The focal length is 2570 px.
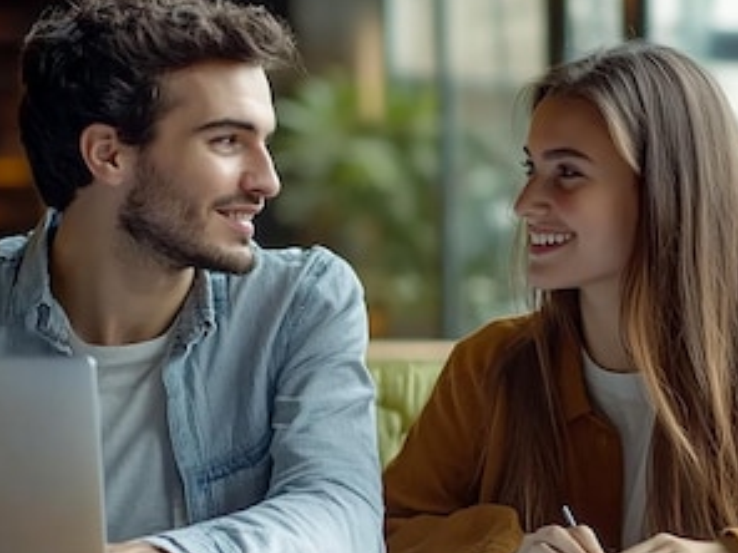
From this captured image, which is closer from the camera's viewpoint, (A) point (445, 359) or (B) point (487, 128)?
(A) point (445, 359)

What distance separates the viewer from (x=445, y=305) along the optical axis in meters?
9.49

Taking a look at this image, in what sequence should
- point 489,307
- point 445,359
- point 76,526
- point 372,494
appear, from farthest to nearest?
point 489,307, point 445,359, point 372,494, point 76,526

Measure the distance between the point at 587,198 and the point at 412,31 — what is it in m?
7.21

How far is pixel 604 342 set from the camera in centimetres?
299

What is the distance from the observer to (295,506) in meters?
2.52

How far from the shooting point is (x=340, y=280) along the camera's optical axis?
287 centimetres

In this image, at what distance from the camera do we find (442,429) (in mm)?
2978

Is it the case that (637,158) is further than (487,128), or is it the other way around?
(487,128)

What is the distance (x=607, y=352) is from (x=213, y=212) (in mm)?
493

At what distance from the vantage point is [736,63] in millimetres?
5428

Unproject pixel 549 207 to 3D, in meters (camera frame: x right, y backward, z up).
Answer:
(0.21, -2.98, 0.08)

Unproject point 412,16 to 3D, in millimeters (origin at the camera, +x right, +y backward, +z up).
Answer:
(173, -10160, 1030)

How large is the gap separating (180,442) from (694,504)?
0.56 meters

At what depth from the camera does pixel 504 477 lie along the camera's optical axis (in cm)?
292

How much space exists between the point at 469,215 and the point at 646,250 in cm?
632

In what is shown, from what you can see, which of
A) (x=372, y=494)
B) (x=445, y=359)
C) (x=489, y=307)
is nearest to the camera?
(x=372, y=494)

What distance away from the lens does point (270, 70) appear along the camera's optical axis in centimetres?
300

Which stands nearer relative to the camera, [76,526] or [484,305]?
[76,526]

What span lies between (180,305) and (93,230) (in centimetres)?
18

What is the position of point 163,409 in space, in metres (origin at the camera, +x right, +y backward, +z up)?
(-0.22, -2.74, -0.14)

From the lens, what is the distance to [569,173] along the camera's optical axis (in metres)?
3.04

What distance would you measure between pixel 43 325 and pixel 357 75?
7607 millimetres
